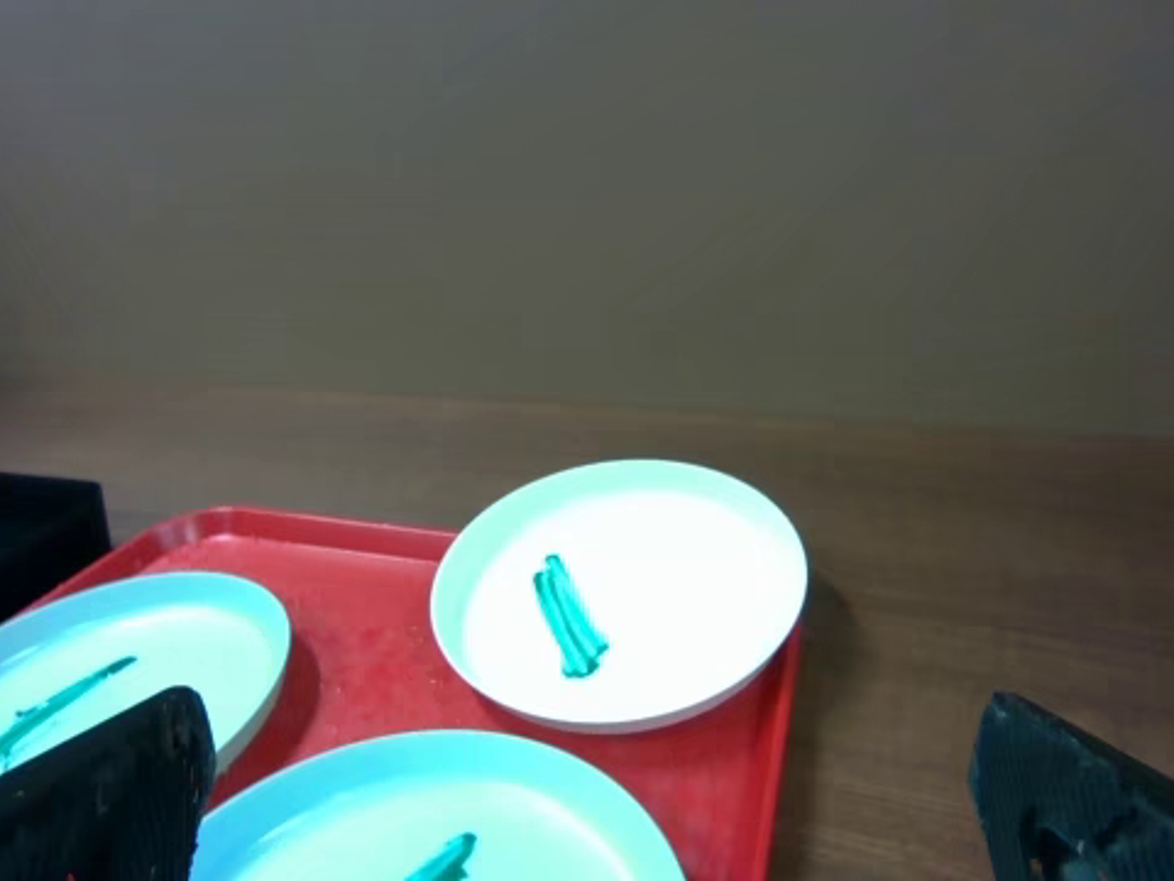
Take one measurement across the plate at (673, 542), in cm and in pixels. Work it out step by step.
True size ≈ 17.7 cm
Edges: (431, 597), (803, 597)
Size in the image = 803 − 431 = 372 px
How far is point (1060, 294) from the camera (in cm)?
52.3
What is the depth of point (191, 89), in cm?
67.2
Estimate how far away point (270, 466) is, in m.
0.62
